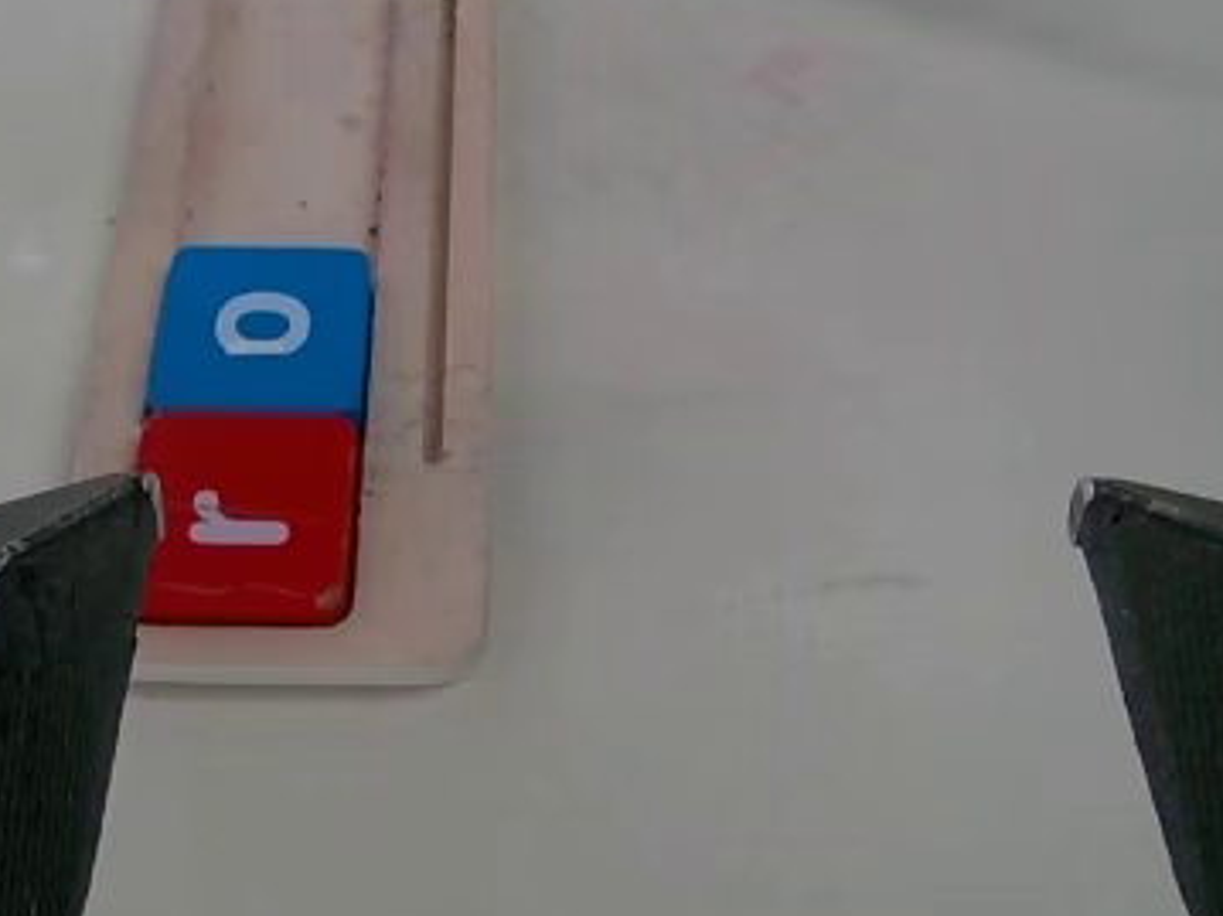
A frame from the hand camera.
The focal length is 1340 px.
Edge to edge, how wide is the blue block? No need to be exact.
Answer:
29 mm
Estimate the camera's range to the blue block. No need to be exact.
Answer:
It's roughly 182 mm from the lens.
